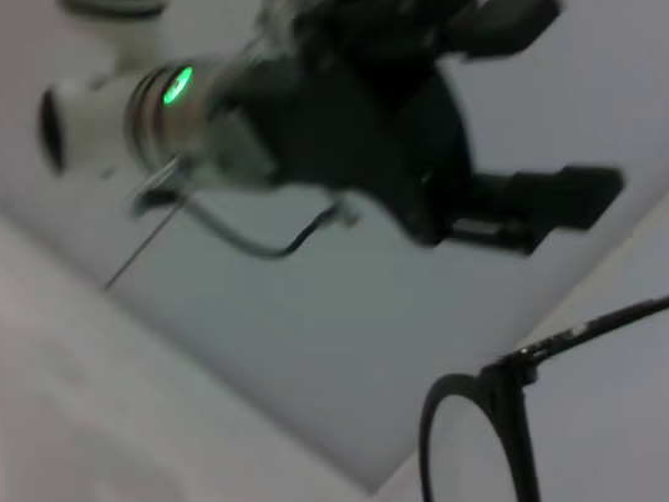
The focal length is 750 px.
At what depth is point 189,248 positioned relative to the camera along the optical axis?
2.445 ft

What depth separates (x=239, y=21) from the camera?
26.84 inches

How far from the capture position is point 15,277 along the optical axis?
0.62 meters

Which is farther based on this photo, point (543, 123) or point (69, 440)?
point (543, 123)

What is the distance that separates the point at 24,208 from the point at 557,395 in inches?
20.95

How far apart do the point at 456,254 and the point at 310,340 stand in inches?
6.99

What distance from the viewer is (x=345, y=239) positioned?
76.5 centimetres

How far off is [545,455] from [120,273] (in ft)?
1.43

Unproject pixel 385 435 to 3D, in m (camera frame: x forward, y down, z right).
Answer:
(0.844, 0.207, 0.057)

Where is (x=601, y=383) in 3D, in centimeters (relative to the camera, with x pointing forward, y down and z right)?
(68.8, 11.9, 24.0)

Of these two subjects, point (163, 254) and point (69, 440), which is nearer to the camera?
point (69, 440)

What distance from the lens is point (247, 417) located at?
0.73m

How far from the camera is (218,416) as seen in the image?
0.69 metres

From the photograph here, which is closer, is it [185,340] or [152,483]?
[152,483]

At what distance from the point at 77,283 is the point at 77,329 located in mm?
86

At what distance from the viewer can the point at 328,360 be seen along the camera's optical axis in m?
0.81

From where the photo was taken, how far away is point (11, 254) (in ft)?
2.10

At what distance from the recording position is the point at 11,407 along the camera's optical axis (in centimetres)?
45.5

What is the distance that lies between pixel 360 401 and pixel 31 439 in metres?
0.44

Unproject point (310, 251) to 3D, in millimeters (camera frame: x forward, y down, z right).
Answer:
(764, 0, -24)

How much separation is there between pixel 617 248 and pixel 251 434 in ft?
1.39
